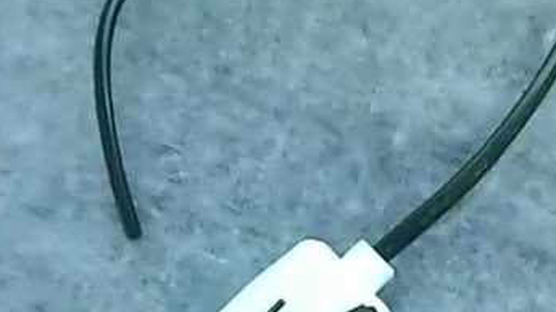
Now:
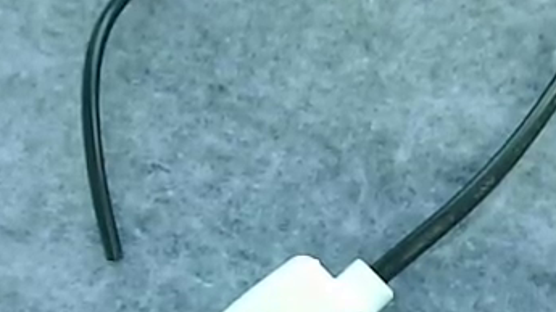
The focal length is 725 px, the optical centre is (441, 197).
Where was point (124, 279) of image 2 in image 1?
[144, 255]
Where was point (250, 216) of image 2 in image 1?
[258, 195]
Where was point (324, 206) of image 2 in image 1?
[328, 186]
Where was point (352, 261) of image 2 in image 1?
[355, 241]
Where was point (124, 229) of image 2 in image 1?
[141, 208]
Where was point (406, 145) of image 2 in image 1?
[404, 127]
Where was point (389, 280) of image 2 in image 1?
[390, 259]
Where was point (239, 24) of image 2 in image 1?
[240, 5]
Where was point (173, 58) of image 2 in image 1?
[177, 40]
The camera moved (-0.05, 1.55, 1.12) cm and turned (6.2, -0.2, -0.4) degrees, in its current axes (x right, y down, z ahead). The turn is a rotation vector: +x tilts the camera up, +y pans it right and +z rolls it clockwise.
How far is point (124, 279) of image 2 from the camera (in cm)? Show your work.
In image 1: (144, 255)
Lens distortion: small
Without the rotation = (144, 255) rotated by (-6.2, 0.2, 0.4) degrees = (142, 333)
Disparity in y = 333 − 279 = 54 px
Pixels from centre = 333 − 197 = 136 px
Depth = (focal length × move down − pixels from centre × move ahead) / disparity = (725 × 1.55 − 136 × 1.12) / 54 = (1123.75 − 152.32) / 54 = 971.43 / 54 = 18.0 cm
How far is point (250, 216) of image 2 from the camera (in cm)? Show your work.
In image 1: (258, 195)
Lens distortion: small
Without the rotation = (258, 195) rotated by (-6.2, 0.2, 0.4) degrees = (259, 272)
Disparity in y = 272 − 216 = 56 px
Pixels from centre = 272 − 197 = 75 px
Depth = (focal length × move down − pixels from centre × move ahead) / disparity = (725 × 1.55 − 75 × 1.12) / 56 = (1123.75 − 84) / 56 = 1039.75 / 56 = 18.6 cm
